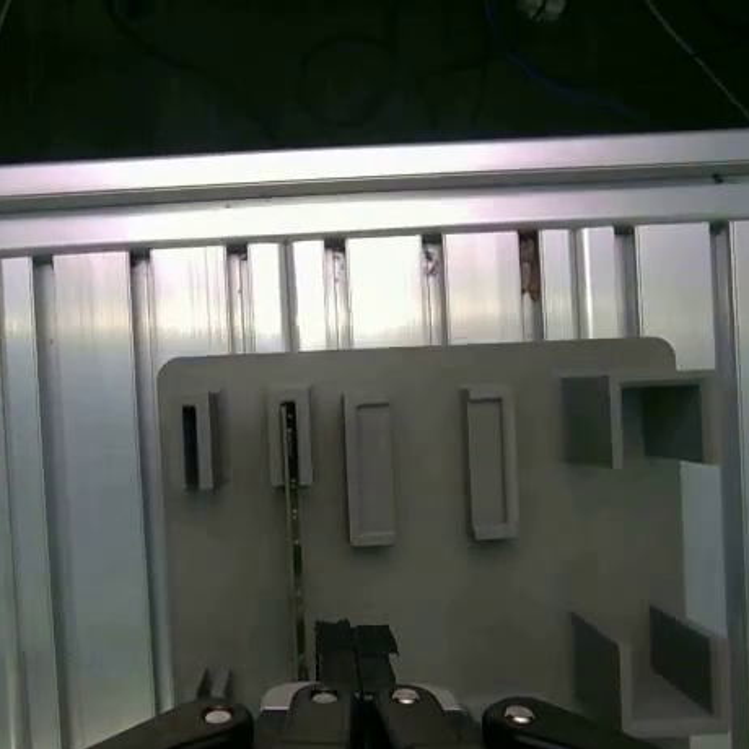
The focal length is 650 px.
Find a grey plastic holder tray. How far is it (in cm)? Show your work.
Pixel: (464, 525)
Edge pixels: (169, 558), (679, 536)
Apparent size = sqrt((679 - 169)**2 + (558 - 536)**2) = 510 px
Physical size ~ 20.5 cm
Distance = focal length * physical size / apparent size = 650 * 20.5 / 510 = 26.1 cm
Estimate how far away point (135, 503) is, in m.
0.26
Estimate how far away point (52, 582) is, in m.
0.27
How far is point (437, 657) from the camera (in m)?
0.26
